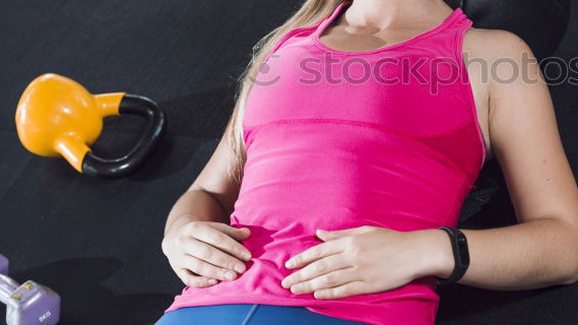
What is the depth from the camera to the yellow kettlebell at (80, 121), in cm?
234.0
